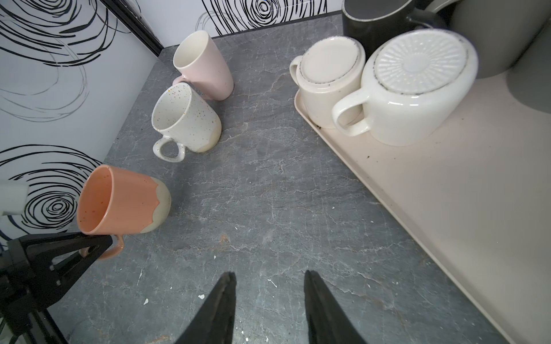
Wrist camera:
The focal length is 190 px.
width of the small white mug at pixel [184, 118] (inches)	4.5
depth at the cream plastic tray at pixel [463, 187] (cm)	20.6
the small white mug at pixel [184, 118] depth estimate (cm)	30.4
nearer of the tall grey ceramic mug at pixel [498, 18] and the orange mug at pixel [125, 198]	tall grey ceramic mug
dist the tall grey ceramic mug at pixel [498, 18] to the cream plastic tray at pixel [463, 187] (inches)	6.1
